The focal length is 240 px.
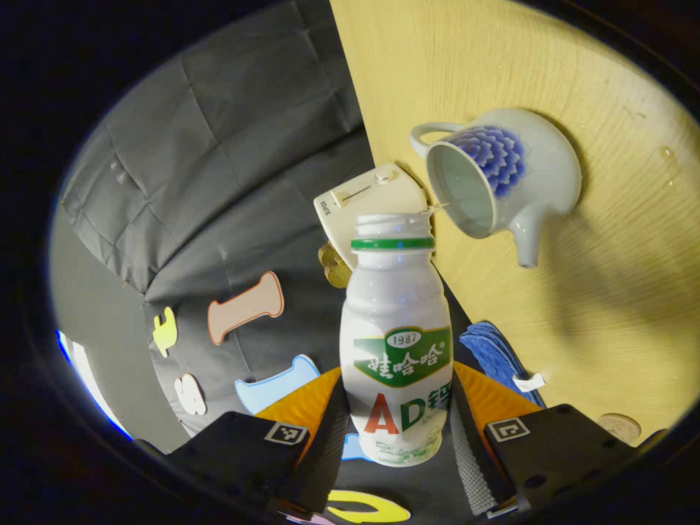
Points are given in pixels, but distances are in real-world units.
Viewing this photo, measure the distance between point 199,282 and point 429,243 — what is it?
0.894 metres

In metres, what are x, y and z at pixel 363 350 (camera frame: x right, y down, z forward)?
(0.005, 0.043, 0.093)

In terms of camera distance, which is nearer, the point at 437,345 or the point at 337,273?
the point at 437,345

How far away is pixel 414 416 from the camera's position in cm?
8.9

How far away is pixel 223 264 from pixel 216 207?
30.9 centimetres

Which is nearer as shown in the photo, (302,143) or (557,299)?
(557,299)

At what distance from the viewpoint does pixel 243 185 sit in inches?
31.76

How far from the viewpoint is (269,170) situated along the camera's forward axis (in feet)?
2.586

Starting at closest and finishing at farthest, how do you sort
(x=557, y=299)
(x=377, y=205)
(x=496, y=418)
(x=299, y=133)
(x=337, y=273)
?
(x=496, y=418) < (x=557, y=299) < (x=377, y=205) < (x=337, y=273) < (x=299, y=133)

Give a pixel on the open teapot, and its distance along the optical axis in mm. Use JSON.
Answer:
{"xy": [502, 182], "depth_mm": 90}

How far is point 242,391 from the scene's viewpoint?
523 mm

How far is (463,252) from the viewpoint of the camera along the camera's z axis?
1.144ft

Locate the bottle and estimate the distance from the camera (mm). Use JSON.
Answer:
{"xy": [394, 342], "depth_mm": 87}

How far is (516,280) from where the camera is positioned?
22.7 cm

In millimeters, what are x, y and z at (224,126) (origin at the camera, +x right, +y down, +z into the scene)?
(-494, -557, 628)

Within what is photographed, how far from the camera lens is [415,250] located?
0.091 metres

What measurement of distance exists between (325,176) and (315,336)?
563 millimetres

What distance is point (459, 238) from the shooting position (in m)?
0.335

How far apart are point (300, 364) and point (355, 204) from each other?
432 millimetres
